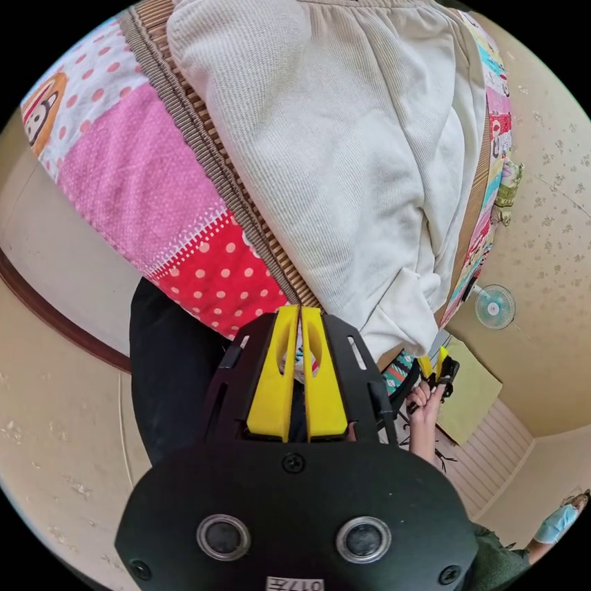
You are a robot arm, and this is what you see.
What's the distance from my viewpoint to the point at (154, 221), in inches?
Somewhere near 3.8 inches.
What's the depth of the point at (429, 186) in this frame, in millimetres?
Maybe 172 millimetres.
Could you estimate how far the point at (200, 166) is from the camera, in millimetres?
Maybe 94 millimetres.
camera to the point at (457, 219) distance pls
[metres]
I'd estimate 0.248 metres.
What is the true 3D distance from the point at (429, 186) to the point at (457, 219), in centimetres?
Roughly 14.2 centimetres in a straight line.
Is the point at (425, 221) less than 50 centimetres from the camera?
yes
